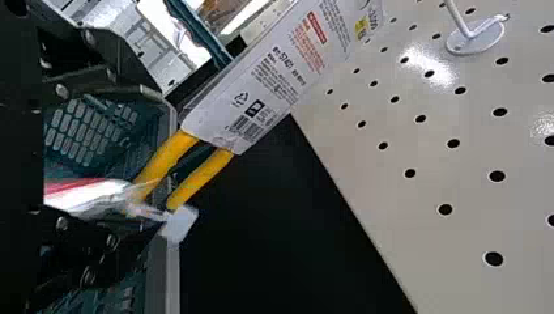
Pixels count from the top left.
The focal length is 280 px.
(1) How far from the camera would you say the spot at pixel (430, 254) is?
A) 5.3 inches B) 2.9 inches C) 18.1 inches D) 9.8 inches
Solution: A) 5.3 inches
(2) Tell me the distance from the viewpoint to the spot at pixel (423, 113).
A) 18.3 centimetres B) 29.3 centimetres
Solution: A) 18.3 centimetres
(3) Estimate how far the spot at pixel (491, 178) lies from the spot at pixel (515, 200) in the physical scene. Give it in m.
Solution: 0.016 metres
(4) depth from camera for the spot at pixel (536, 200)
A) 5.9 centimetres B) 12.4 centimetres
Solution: B) 12.4 centimetres
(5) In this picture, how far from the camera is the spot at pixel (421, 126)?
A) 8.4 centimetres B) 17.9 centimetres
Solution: B) 17.9 centimetres
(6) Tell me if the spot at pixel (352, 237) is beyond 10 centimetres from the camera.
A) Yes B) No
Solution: A) Yes
